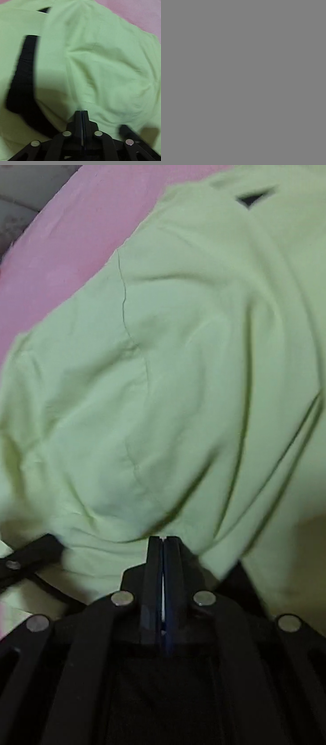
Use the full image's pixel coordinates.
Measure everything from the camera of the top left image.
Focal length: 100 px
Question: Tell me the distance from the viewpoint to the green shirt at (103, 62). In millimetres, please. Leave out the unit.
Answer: 158

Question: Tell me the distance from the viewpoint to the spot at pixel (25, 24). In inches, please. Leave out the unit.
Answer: 5.7

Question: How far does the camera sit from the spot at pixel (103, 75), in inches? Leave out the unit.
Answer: 6.2

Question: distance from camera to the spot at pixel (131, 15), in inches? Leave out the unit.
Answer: 8.3

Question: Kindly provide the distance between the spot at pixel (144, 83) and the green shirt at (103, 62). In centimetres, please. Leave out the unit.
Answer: 11.3

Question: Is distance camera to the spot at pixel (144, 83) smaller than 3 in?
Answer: Nope

